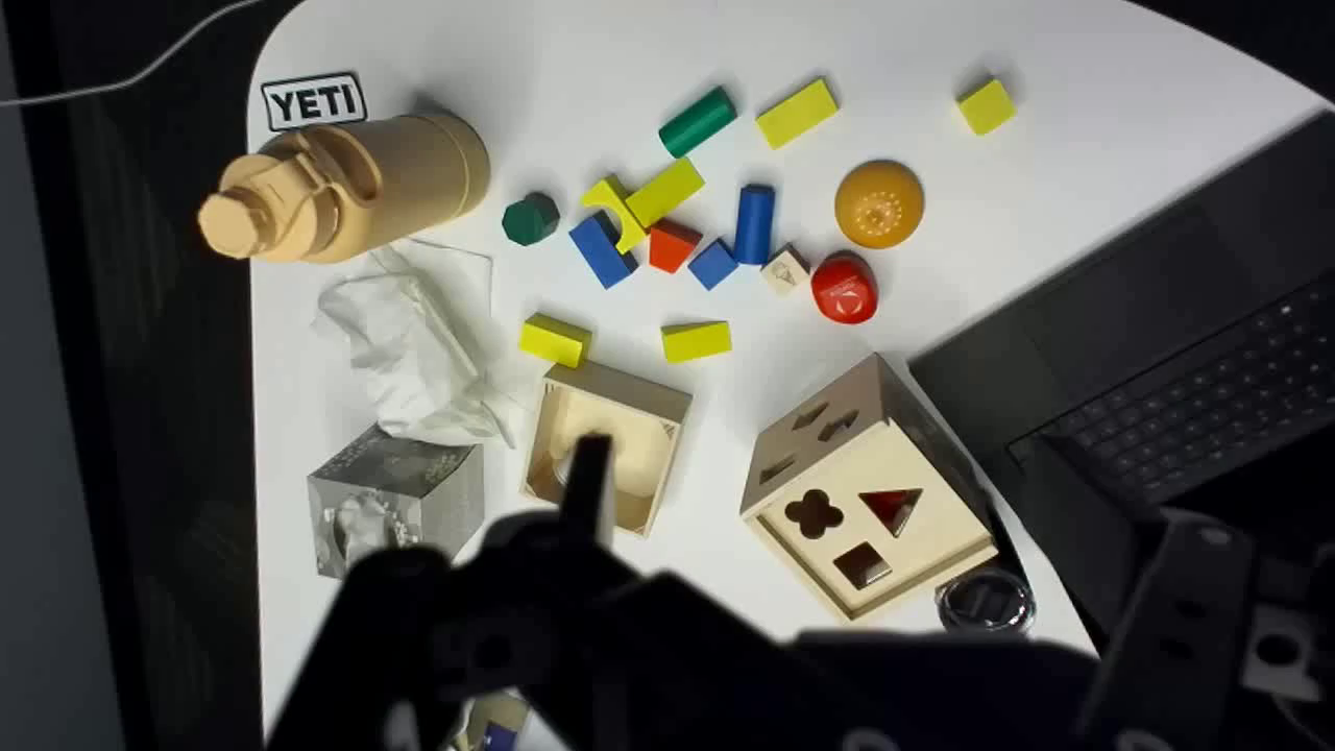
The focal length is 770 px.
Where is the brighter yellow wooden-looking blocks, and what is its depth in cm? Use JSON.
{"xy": [798, 113], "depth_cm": 59.9}
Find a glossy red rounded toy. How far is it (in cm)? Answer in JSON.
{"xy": [845, 289], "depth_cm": 62.5}
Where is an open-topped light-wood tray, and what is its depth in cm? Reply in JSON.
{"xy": [626, 389], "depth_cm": 70.7}
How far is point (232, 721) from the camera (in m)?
2.033
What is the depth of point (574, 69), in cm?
63.4
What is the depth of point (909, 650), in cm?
9.4
